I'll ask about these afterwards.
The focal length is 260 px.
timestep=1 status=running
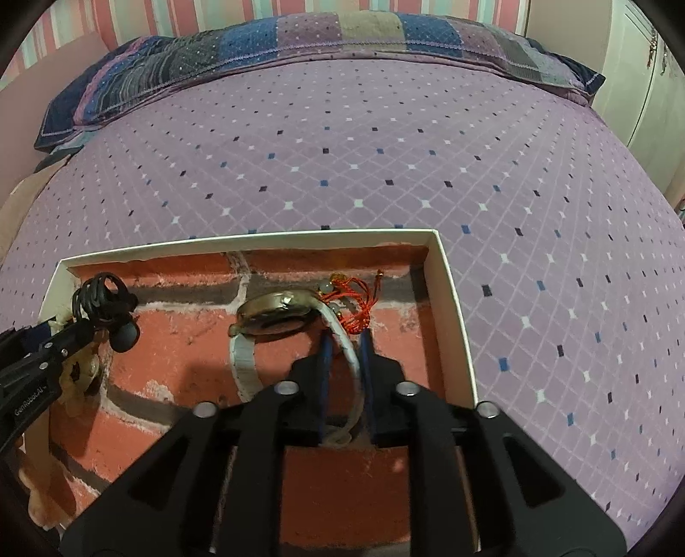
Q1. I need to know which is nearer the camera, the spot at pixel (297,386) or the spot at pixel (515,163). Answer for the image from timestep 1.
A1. the spot at pixel (297,386)

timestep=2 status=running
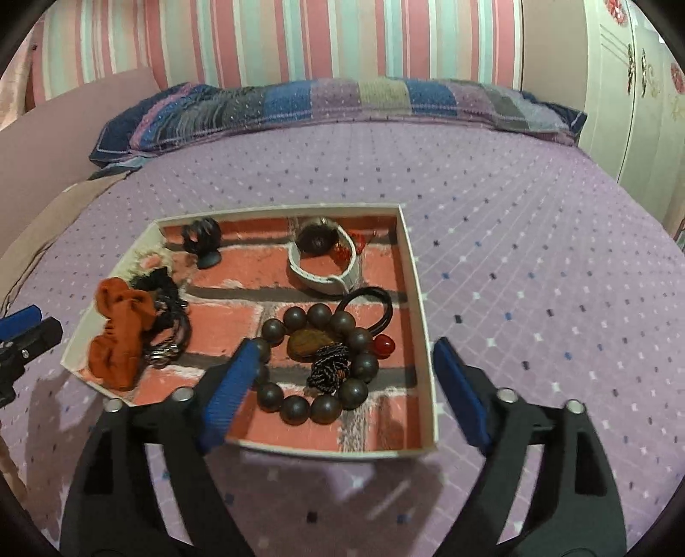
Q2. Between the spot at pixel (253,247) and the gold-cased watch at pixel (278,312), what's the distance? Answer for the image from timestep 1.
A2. 54 mm

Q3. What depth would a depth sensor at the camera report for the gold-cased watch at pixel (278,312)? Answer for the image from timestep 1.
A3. 115 mm

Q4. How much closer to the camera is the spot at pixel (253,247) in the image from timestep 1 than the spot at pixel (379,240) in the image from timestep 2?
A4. 137 mm

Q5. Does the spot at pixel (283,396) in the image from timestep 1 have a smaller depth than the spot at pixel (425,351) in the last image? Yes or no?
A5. yes

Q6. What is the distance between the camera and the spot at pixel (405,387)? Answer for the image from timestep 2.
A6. 168 mm

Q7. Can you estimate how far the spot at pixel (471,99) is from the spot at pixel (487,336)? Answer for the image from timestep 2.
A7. 918 mm

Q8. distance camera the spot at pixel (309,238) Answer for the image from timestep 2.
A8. 253 mm

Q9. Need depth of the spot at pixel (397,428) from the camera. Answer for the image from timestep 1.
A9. 61 mm

